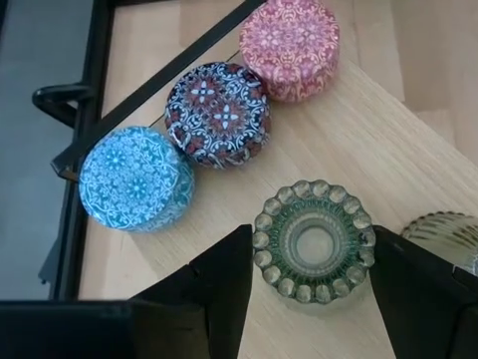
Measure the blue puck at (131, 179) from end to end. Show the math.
Actual size ≈ 6.5 cm
Opposite edges: (96, 144), (173, 221)
Apparent size = √((173 - 96)² + (221 - 144)²) = 109 px
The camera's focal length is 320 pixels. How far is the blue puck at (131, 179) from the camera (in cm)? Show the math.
Depth = focal length · actual size / apparent size = 320 · 6.5 / 109 = 19.1 cm
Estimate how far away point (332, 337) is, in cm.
18.5
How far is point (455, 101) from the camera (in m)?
0.365
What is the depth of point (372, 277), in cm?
10.0
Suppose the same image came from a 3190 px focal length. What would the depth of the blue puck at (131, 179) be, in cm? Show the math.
Depth = focal length · actual size / apparent size = 3190 · 6.5 / 109 = 190.2 cm
